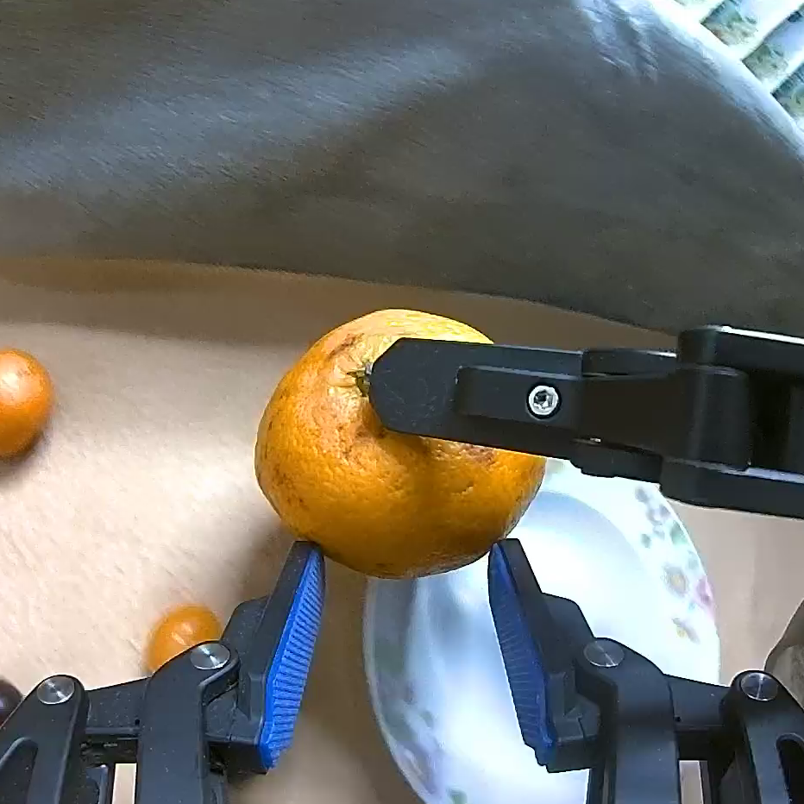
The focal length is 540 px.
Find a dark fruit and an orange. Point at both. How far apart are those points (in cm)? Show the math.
Dark fruit: at (3, 694), depth ~ 11.2 cm
Orange: at (391, 504), depth ~ 11.2 cm
Difference in the image plane ~ 13.9 cm
Depth difference = 11.2 - 11.2 = 0.0 cm
Straight-line distance = sqrt(difference in the image plane**2 + depth difference**2) = sqrt(13.9**2 + 0.0**2) = 13.9 cm
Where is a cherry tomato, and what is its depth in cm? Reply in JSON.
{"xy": [190, 624], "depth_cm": 14.7}
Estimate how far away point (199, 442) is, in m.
0.194
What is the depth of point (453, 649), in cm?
19.1
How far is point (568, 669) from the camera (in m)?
0.071
